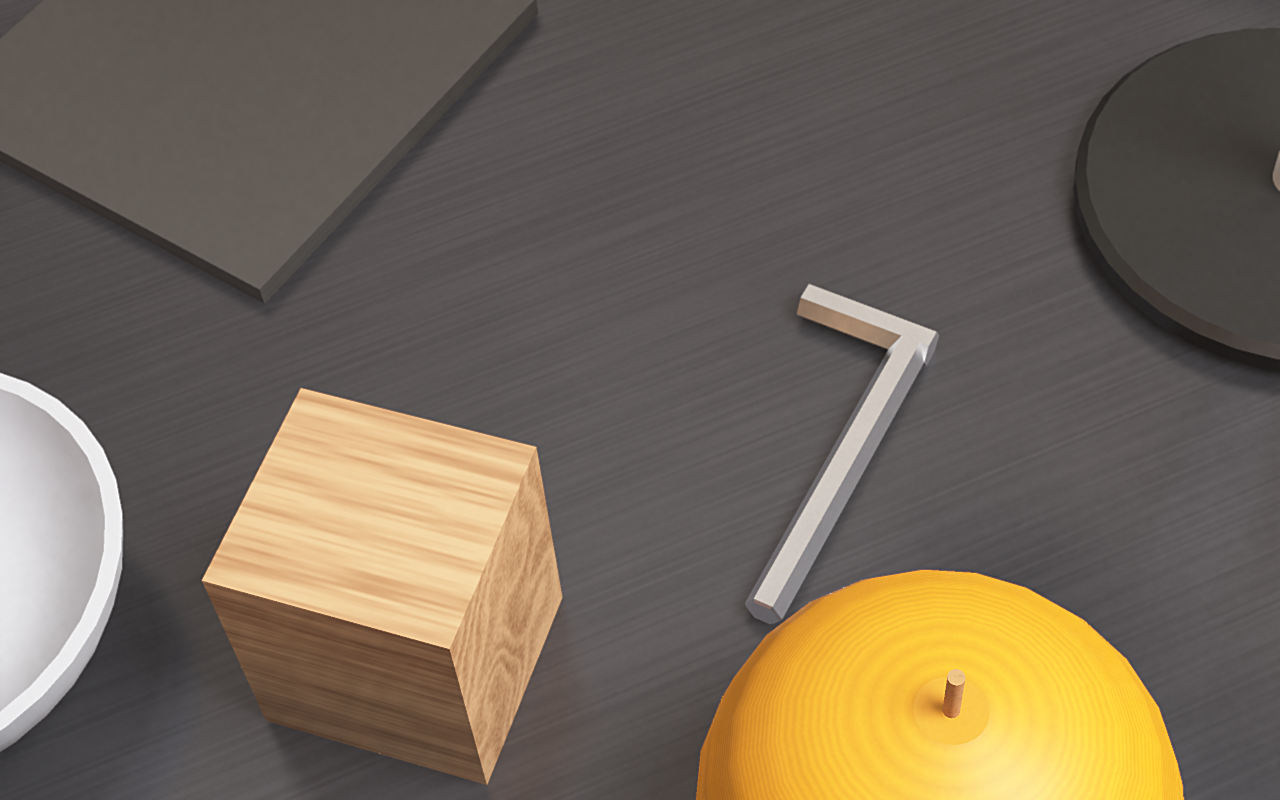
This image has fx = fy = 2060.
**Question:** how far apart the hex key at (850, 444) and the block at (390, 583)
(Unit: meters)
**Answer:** 0.105m

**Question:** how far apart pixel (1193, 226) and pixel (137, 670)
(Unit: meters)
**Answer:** 0.226m

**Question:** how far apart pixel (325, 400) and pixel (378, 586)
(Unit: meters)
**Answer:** 0.039m

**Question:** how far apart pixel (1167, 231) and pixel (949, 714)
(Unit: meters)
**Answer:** 0.163m

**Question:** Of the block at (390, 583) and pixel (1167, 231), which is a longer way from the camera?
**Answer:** Pixel (1167, 231)

